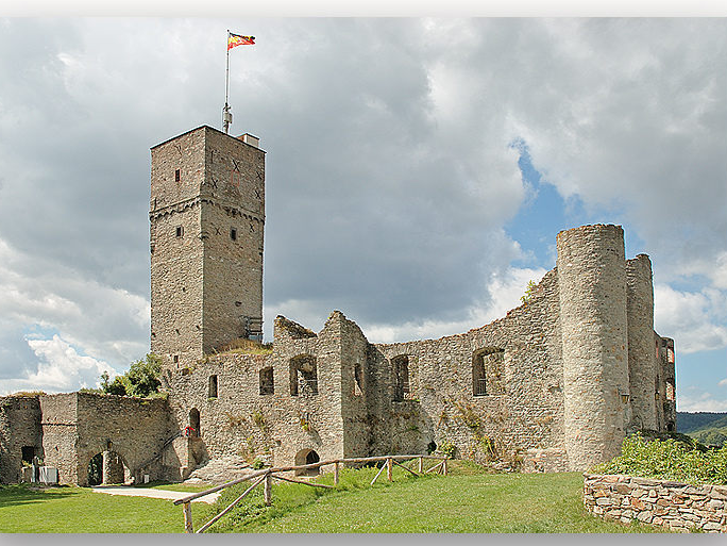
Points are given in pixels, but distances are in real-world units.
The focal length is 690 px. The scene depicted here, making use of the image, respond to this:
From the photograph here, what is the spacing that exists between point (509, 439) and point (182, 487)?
38.8 ft

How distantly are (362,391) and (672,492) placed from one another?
13863 mm

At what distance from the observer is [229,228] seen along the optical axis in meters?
32.0

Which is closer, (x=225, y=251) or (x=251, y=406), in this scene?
(x=251, y=406)

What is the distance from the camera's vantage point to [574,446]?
1827 centimetres

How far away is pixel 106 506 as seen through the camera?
18875 millimetres

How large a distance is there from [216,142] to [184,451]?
13.9 metres

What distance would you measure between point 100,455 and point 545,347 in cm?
2105

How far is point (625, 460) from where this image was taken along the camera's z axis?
1280 centimetres

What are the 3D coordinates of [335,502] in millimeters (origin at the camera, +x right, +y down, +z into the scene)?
(-612, 4963, 14961)

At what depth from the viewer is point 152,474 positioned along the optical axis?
27255 mm

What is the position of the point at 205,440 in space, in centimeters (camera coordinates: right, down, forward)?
(-632, 668, 2754)

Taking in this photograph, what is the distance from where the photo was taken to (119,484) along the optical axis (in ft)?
90.0

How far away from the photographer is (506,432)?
809 inches

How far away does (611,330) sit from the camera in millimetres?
18407

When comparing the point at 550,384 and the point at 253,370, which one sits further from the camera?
the point at 253,370

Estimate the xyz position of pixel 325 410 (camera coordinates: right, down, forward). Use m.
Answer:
(-1.30, 4.70, 23.73)

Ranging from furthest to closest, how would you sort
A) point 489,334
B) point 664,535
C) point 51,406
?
point 51,406, point 489,334, point 664,535

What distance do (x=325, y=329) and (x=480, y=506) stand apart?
1141 cm

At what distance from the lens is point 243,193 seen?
32.9 meters

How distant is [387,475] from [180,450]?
12255 millimetres

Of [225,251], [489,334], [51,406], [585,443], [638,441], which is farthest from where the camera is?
[225,251]

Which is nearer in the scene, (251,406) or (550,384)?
(550,384)
